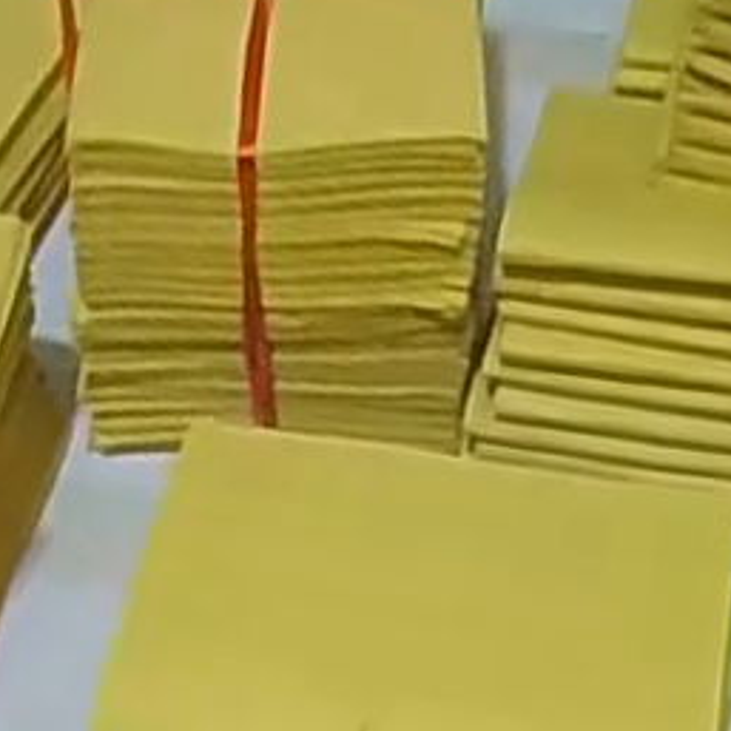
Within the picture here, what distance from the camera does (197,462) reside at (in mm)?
507

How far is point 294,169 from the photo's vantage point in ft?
1.696

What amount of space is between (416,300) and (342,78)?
6.8 cm

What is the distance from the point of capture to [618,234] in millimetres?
547

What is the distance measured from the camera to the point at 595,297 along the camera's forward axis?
55.1cm

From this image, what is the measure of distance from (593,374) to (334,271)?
0.085 m

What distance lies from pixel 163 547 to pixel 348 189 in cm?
11.3

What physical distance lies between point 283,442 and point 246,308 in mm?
56

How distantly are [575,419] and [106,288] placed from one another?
0.148m

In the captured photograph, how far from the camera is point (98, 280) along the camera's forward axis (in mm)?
544

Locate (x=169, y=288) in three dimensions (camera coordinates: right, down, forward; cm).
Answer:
(-5.8, -2.2, 54.4)

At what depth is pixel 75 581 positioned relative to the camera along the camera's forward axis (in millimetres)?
574

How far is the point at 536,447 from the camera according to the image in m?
0.567

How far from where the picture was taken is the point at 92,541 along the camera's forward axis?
586mm

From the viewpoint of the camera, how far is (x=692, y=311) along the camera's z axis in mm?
550

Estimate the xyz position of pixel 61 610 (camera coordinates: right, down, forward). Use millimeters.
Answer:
(-95, 76, 568)

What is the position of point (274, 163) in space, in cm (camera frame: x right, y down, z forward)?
(-2.5, -5.6, 51.5)

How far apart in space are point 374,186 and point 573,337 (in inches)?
3.23
